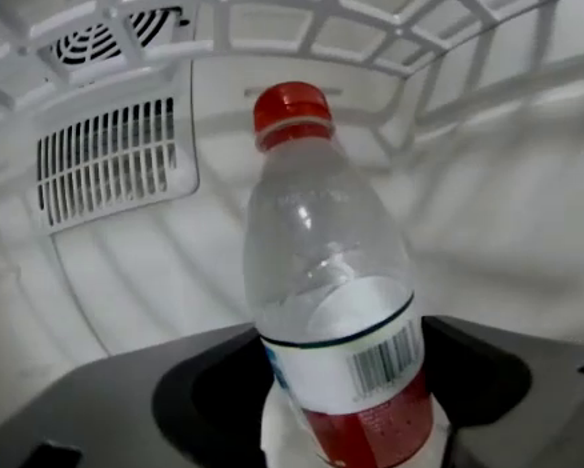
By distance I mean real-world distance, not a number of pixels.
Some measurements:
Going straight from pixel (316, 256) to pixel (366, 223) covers 2.5 centimeters.
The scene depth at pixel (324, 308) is 7.4 centimeters.
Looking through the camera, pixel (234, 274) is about 8.1 centimeters away.
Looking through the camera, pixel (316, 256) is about 7.6 centimeters away.
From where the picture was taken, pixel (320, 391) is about 7.4 centimeters away.
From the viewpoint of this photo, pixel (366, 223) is 7.8 centimeters away.
